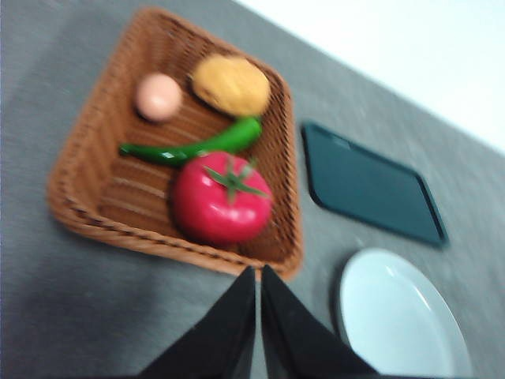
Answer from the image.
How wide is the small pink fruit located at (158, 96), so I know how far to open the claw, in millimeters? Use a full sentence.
The width of the small pink fruit located at (158, 96) is 44 mm.
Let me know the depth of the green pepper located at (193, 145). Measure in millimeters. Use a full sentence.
The estimated depth of the green pepper located at (193, 145) from the camera is 346 mm.
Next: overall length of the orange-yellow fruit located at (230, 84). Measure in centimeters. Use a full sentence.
The object referred to as the orange-yellow fruit located at (230, 84) is roughly 9.2 cm long.
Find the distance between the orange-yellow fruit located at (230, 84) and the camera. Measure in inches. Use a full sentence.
In this image, the depth of the orange-yellow fruit located at (230, 84) is roughly 15.2 in.
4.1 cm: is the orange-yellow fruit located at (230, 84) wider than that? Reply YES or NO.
YES
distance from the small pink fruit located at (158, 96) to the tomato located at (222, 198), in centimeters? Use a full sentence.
The distance separating the small pink fruit located at (158, 96) and the tomato located at (222, 198) is roughly 13.5 cm.
